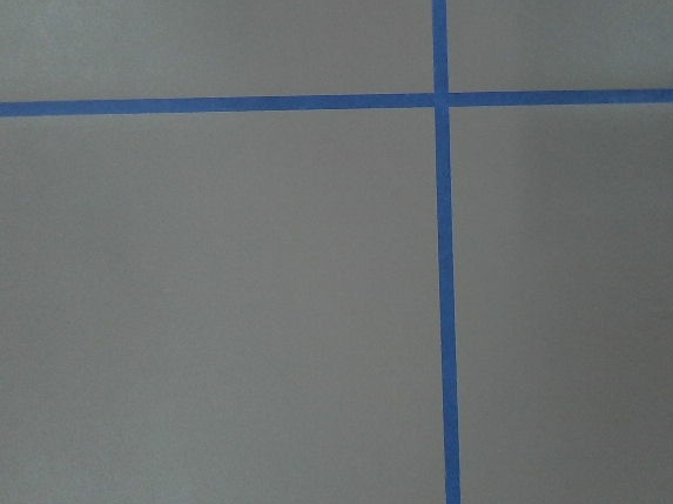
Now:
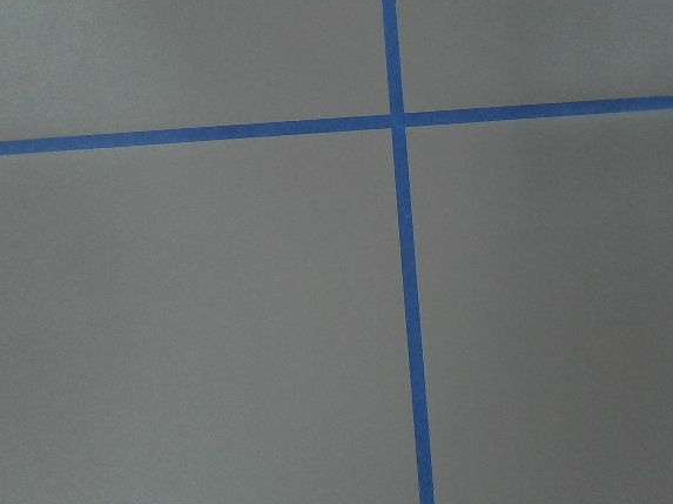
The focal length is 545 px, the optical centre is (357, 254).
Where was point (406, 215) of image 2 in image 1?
[446, 197]
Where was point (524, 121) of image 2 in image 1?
[571, 107]
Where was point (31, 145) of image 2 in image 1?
[66, 106]
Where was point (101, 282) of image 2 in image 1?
[132, 250]
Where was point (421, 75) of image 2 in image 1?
[467, 54]
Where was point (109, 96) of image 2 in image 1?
[148, 61]
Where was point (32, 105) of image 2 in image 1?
[69, 66]
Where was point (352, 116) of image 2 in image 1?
[395, 93]
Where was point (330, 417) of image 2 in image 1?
[358, 399]
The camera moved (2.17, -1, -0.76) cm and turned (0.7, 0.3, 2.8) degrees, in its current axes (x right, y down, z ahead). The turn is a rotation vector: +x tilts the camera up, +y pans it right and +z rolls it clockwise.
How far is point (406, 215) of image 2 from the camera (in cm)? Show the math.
Match in image 1: (446, 197)
Lens distortion: small
Without the rotation = (446, 197) rotated by (-0.7, -0.3, -2.8) degrees = (440, 200)
Shift in x = 440 - 406 = 34 px
Pixels from centre = 440 - 357 = 83 px
Depth = (focal length · move right - pixels from centre · move ahead) / shift = (545 · 2.17 - 83 · (-0.76)) / 34 = (1182.65 - (-63.08)) / 34 = 1245.73 / 34 = 36.6 cm
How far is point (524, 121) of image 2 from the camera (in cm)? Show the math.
Match in image 1: (571, 107)
Lens distortion: small
Without the rotation = (571, 107) rotated by (-0.7, -0.3, -2.8) degrees = (560, 104)
Shift in x = 560 - 524 = 36 px
Pixels from centre = 560 - 357 = 203 px
Depth = (focal length · move right - pixels from centre · move ahead) / shift = (545 · 2.17 - 203 · (-0.76)) / 36 = (1182.65 - (-154.28)) / 36 = 1336.93 / 36 = 37.1 cm
